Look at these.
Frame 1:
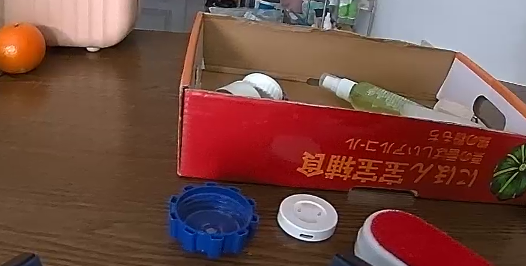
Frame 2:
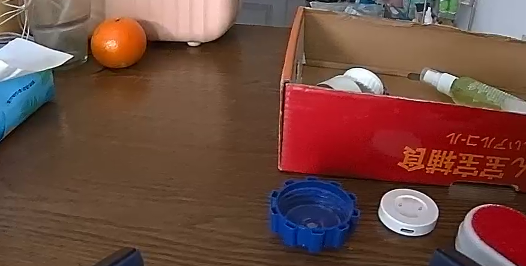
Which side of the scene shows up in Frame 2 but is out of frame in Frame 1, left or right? left
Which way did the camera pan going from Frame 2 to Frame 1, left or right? right
